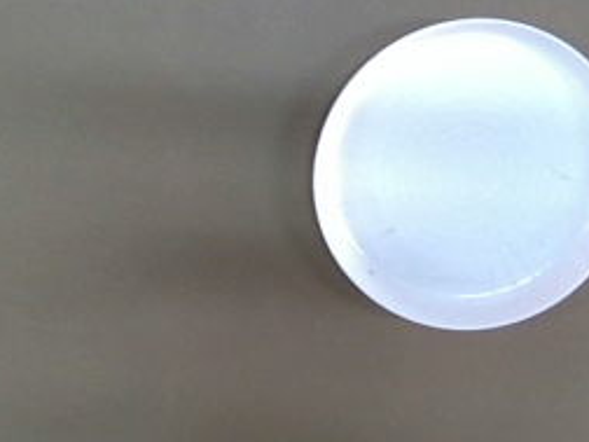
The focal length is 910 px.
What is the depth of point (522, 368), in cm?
56.9
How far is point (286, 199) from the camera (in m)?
0.54
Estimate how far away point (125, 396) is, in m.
0.57
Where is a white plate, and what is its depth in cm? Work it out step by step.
Pixel: (475, 150)
Endpoints: (473, 19), (473, 328)
Size in pixels = 328 - 19 = 309 px
Actual size ≈ 18.5 cm
Depth = focal length * actual size / size in pixels = 910 * 18.5 / 309 = 54.5 cm
